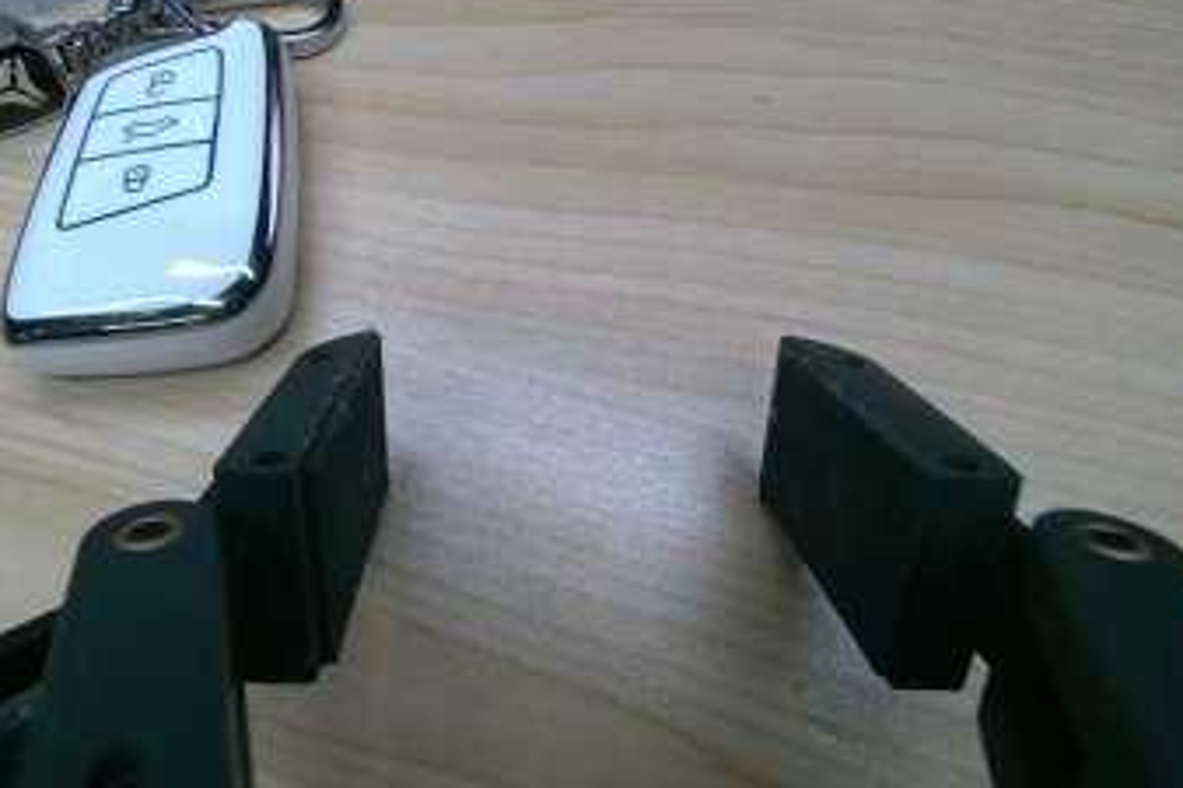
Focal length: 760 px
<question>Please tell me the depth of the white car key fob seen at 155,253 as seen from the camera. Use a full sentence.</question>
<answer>The z-distance from the camera to the white car key fob seen at 155,253 is 4.2 in.</answer>
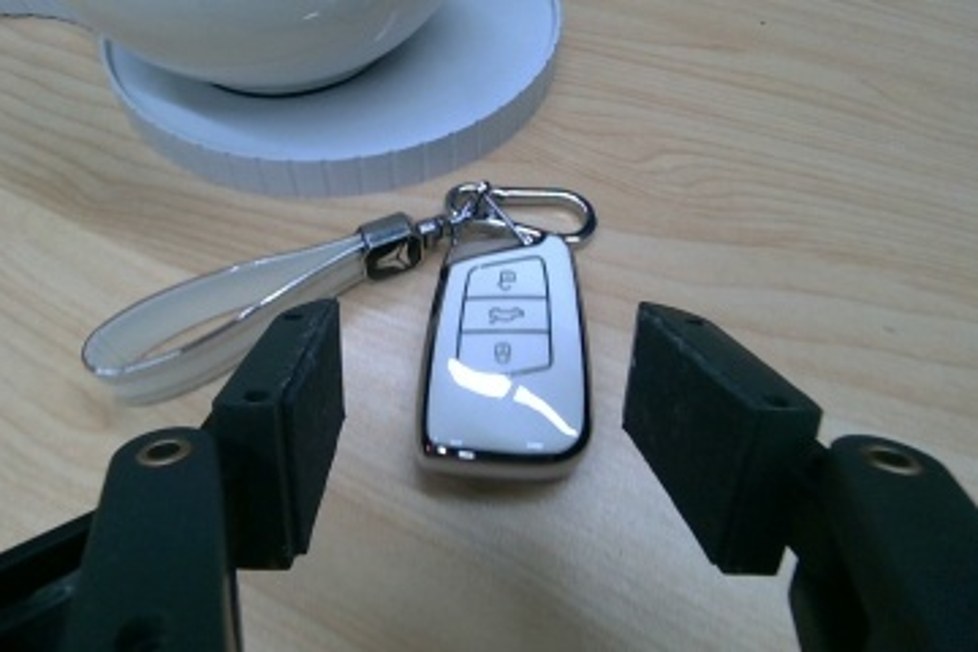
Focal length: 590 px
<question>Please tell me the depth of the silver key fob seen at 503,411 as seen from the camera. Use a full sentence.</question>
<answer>The z-distance from the camera to the silver key fob seen at 503,411 is 5.2 in.</answer>
